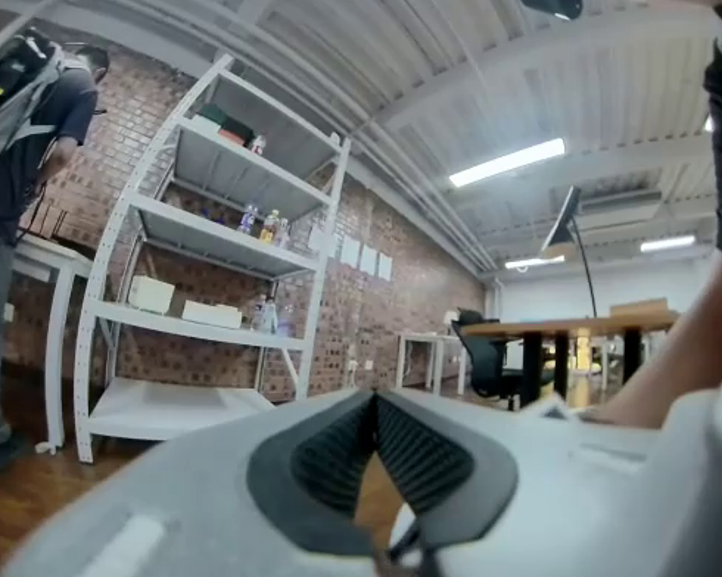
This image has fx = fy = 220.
(1) Depth-wise, which is further back, pixel 464,277 or pixel 199,320? Reply in plain English.
Solution: Pixel 464,277 is the farther one.
(2) Depth-wise, which is further back, pixel 344,258 or pixel 295,225? Reply in plain English.
Solution: Pixel 344,258 is the farther one.
(3) How far is pixel 402,156 from where the picture was taken in feet? Reply in plain English.
Solution: I'd say 7 feet.
